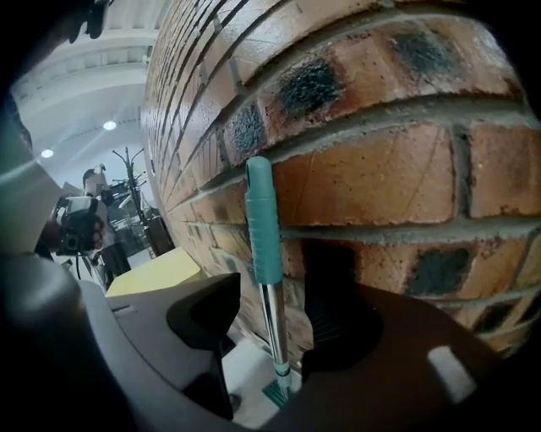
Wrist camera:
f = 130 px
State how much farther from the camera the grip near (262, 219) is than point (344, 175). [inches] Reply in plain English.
Around 1.2 inches deeper.
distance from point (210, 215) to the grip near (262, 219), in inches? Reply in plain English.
They're about 5.9 inches apart.
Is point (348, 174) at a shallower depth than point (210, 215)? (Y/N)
Y
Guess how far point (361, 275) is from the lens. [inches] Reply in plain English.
About 2.9 inches.
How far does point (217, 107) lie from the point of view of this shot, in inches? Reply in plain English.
It's roughly 4.1 inches from the lens.
